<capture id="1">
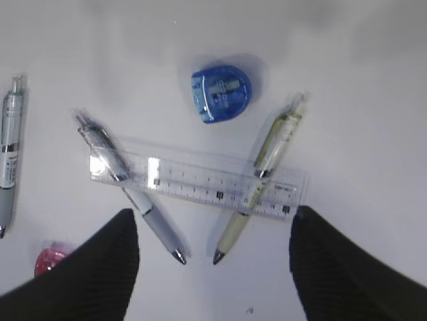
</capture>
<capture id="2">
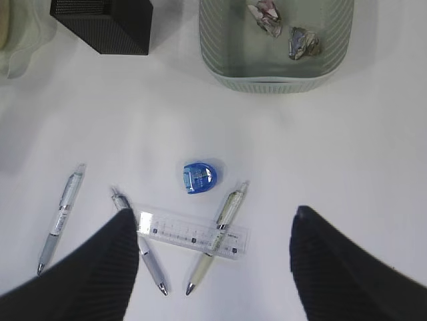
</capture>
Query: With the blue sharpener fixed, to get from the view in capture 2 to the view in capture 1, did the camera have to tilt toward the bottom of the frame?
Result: yes
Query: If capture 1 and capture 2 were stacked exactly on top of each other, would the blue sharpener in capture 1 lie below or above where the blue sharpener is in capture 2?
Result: above
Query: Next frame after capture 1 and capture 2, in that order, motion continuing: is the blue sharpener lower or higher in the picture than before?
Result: lower
